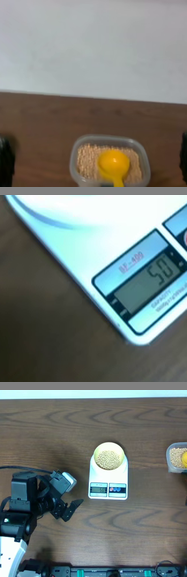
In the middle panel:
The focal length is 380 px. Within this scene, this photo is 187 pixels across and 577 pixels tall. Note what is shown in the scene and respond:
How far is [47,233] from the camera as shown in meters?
0.290

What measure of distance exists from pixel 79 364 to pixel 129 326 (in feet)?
0.152

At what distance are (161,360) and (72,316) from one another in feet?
0.243

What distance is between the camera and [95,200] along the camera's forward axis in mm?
281

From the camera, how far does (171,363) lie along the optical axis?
0.271 meters

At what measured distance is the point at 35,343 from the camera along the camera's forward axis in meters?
0.282

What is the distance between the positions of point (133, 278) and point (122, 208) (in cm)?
5.4

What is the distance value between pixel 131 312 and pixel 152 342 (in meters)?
0.030

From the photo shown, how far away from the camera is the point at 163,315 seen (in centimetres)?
26.9

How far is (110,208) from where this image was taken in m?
0.281

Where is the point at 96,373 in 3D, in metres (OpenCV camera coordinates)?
(0.003, 0.061, 0.272)

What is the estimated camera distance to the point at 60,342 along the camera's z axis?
0.923 feet

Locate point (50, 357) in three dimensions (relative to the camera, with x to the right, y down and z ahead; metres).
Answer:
(-0.030, 0.050, 0.278)

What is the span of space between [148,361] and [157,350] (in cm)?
1.1

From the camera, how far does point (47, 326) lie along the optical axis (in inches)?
11.27

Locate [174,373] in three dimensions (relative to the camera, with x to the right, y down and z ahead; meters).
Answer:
(0.059, 0.061, 0.268)

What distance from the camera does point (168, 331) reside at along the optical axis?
0.279 m

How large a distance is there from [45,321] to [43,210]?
0.272 feet
